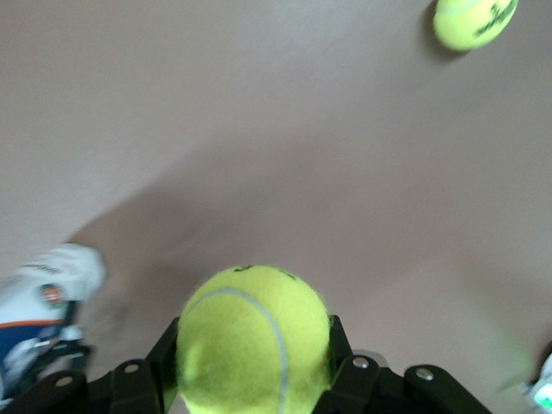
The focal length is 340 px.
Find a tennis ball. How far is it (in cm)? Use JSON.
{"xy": [254, 336], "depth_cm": 11.5}
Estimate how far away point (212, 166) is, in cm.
40.1
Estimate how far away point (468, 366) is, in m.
0.512
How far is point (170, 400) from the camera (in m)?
0.129
